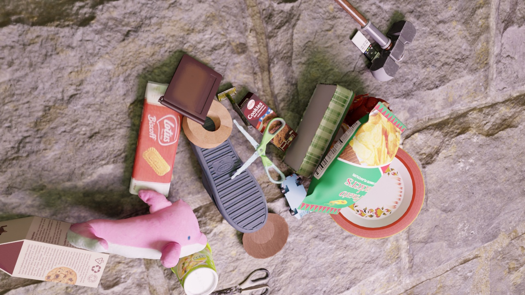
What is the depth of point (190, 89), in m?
0.70
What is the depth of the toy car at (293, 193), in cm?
89.1
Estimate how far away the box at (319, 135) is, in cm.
81.5
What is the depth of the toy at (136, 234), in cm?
70.4
